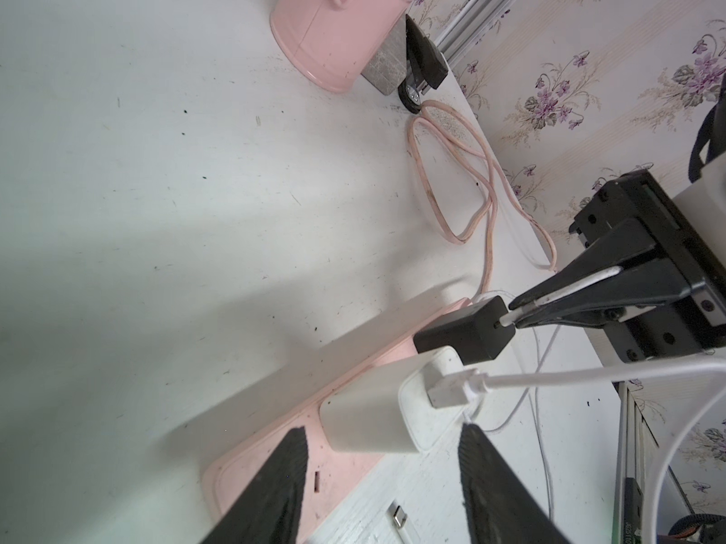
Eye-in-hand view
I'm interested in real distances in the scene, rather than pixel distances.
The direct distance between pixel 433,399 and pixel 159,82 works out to 23.1 cm.
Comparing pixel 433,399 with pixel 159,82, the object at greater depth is pixel 159,82.
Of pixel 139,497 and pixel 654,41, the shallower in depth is pixel 139,497.
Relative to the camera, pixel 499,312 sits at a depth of 19.5 cm.
